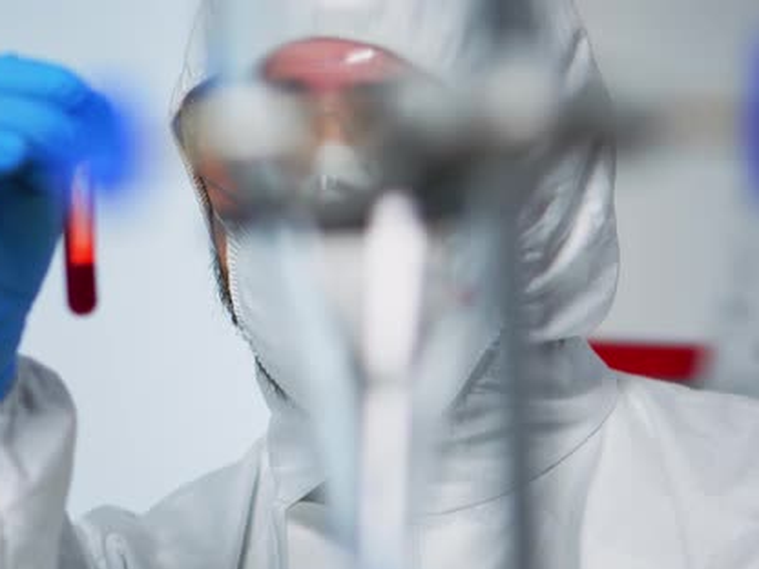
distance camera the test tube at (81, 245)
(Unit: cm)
75.0 cm.
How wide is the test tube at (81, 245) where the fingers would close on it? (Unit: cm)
1.5 cm.
